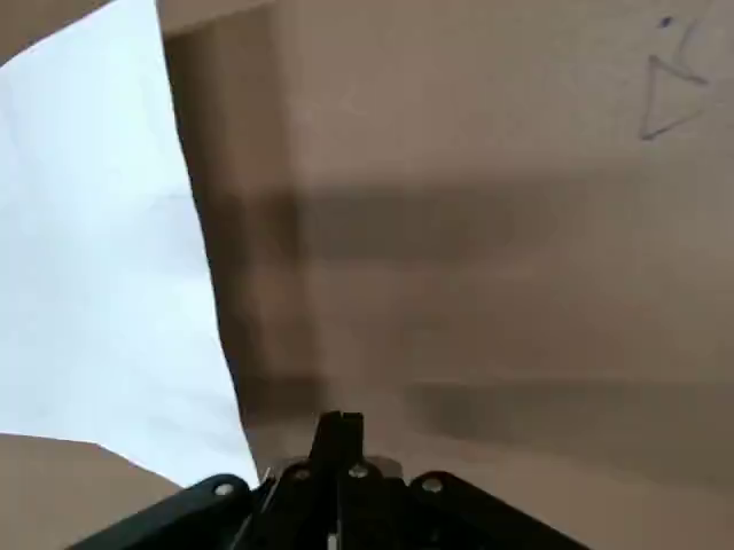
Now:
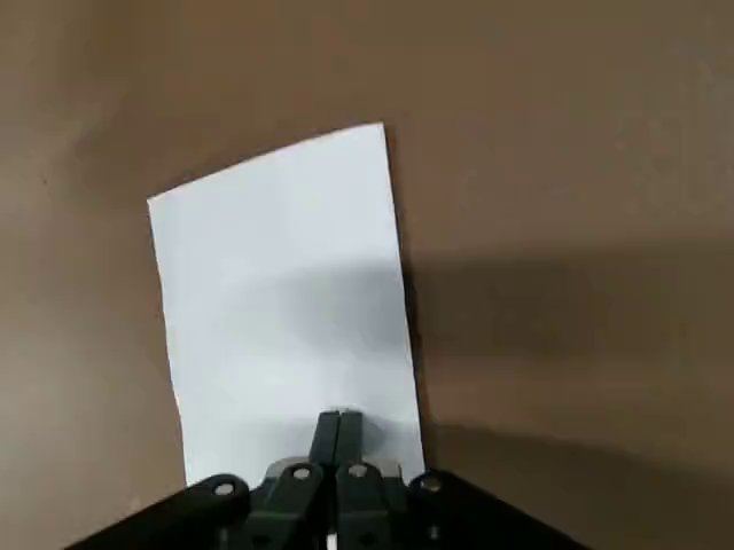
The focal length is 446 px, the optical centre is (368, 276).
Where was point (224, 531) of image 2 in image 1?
on the gripper
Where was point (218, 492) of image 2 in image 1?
on the gripper
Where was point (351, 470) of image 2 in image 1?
on the gripper
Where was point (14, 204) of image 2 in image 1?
out of view
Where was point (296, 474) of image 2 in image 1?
on the gripper
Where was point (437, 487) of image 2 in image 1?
on the gripper
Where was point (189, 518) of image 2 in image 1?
on the gripper
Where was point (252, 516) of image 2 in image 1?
on the gripper
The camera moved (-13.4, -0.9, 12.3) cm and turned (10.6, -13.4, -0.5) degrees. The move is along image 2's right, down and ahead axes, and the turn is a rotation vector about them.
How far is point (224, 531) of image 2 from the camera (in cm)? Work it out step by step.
Match in image 1: it moves with the camera, so can't triangulate
Depth ≈ 9.4 cm
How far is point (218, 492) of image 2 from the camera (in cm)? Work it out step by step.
Match in image 1: it moves with the camera, so can't triangulate
Depth ≈ 10.1 cm
